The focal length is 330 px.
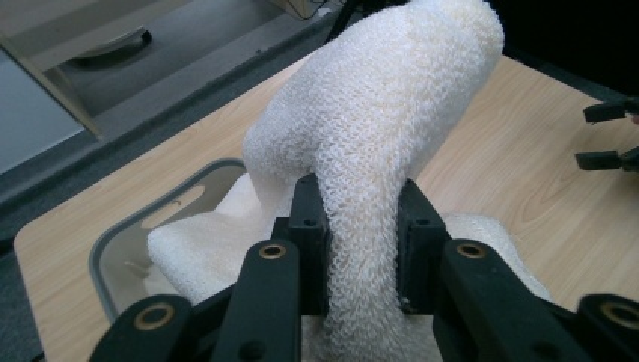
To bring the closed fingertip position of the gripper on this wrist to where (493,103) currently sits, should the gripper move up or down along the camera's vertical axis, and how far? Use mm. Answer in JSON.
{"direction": "up", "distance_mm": 131}

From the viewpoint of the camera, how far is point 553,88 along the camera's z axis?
1.703 ft

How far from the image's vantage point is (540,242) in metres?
0.391

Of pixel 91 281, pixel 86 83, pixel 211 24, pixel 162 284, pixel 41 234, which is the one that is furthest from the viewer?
pixel 211 24

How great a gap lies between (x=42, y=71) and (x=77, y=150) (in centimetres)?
32.4

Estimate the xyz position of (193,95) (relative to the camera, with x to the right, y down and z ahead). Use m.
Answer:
(-0.582, -0.395, 1.506)

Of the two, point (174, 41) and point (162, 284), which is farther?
point (174, 41)

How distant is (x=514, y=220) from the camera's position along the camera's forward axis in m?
0.409

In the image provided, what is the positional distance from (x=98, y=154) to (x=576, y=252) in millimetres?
1587

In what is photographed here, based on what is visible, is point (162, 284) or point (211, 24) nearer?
point (162, 284)

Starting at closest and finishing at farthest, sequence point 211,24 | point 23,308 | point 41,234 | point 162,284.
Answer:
point 162,284 → point 41,234 → point 23,308 → point 211,24

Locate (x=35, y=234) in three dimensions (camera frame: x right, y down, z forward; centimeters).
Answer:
(-41.2, 7.7, 47.0)

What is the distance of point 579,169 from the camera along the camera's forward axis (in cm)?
43.8

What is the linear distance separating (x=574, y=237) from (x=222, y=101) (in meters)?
1.387

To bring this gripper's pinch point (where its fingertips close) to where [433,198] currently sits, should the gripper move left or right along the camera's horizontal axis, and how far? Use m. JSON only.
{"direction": "right", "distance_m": 0.142}

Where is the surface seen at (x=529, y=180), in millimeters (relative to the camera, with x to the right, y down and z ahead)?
(282, -1, 436)

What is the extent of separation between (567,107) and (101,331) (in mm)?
710

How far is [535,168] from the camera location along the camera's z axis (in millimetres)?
445

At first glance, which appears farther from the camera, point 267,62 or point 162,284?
point 267,62

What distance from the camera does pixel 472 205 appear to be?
0.425 m

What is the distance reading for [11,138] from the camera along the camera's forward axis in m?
1.208

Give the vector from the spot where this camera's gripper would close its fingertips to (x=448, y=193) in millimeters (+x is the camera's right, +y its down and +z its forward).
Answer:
(163, 9, 325)

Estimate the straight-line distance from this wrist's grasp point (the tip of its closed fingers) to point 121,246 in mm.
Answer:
352

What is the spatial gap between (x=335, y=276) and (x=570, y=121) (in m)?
0.558

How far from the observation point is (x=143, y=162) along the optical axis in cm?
52.1

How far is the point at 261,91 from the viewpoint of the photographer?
582 mm

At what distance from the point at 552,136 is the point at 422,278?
0.510 m
